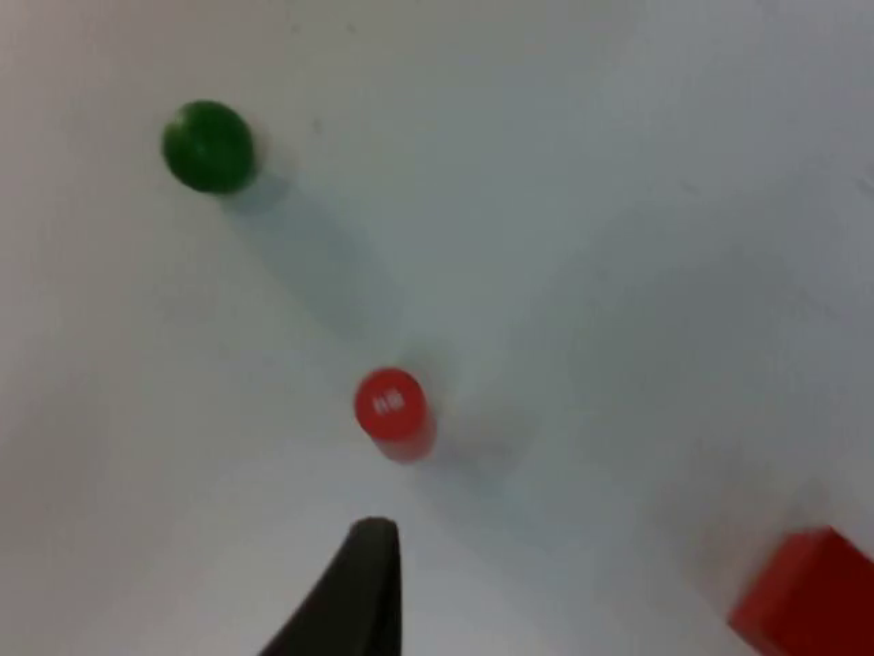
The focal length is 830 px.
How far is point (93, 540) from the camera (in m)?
0.38
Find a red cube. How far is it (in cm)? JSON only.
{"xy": [809, 604], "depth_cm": 31.0}
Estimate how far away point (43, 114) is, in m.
0.44
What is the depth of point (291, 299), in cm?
40.6
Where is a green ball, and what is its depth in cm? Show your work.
Location: (208, 146)
Edge pixels: (209, 101), (209, 192)
Span in the image = 192 - 101 = 91 px
Real span ≈ 4.2 cm
Distance = focal length × real span / span in the image = 830 × 4.2 / 91 = 38.3 cm
